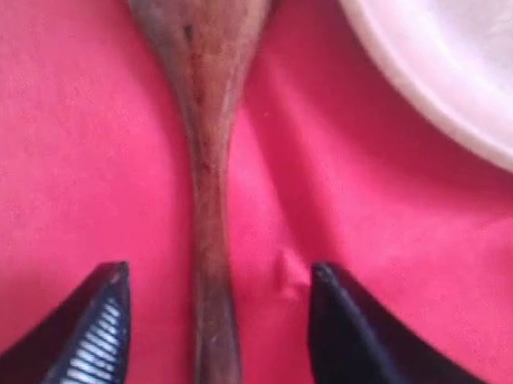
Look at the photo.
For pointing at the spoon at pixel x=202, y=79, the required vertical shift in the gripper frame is up.
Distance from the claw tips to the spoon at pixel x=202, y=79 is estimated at 1.9 inches.
